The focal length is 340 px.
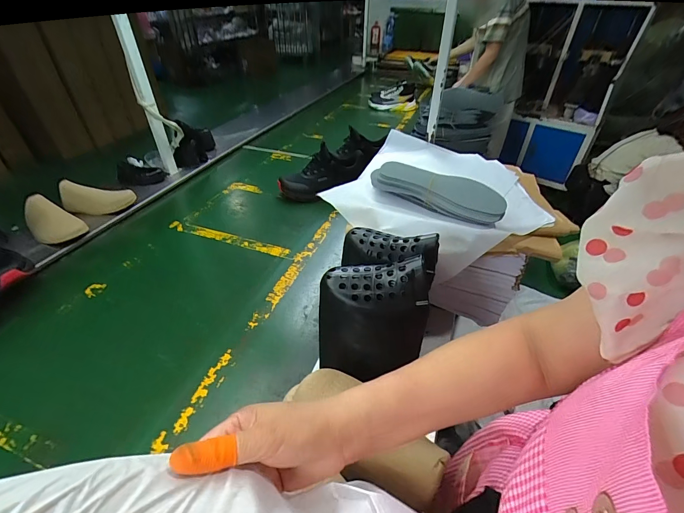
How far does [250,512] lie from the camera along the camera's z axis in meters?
0.207

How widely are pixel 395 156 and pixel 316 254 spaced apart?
33.2 cm

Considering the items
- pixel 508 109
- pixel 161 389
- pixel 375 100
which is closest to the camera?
pixel 161 389

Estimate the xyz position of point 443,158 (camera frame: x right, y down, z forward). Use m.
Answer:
(0.250, -0.240, 0.833)

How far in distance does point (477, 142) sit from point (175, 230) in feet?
3.346

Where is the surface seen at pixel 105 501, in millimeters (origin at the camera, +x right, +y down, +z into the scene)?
(-134, 139, 192)

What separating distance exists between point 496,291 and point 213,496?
0.625m

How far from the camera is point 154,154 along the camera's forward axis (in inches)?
50.17

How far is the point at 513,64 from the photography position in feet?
7.447

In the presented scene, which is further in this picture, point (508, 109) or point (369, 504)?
point (508, 109)

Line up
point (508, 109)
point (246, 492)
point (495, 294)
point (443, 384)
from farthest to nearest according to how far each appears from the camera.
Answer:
point (508, 109)
point (495, 294)
point (443, 384)
point (246, 492)

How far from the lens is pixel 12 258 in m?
0.825

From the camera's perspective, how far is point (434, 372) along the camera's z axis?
0.295m

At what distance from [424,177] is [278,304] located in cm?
42.9

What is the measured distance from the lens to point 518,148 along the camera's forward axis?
2.506 m

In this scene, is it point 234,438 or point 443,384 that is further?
point 443,384

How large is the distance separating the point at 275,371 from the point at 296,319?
0.137 meters

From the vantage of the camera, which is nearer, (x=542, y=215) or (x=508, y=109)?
(x=542, y=215)

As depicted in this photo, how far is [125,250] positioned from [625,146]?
271.7cm

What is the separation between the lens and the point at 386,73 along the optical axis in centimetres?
248.0

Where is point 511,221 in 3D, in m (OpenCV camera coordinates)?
(0.322, -0.067, 0.643)

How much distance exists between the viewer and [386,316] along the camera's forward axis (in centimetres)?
47.0

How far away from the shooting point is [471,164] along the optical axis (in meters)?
0.847
